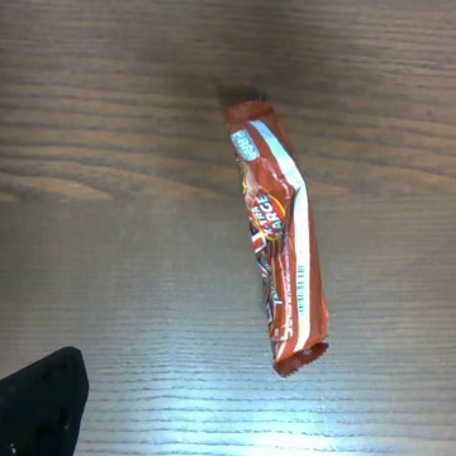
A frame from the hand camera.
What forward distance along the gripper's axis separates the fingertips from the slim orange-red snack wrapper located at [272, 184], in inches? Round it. 7in
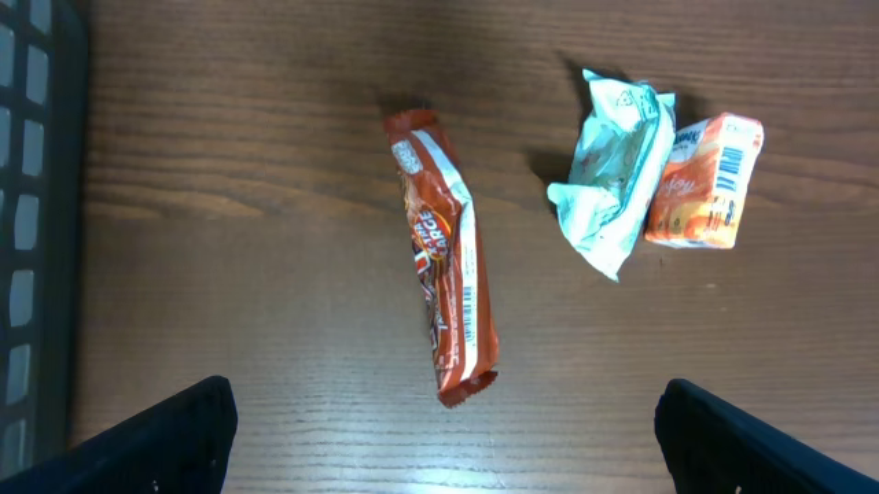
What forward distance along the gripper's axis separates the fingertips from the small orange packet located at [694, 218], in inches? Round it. 6in
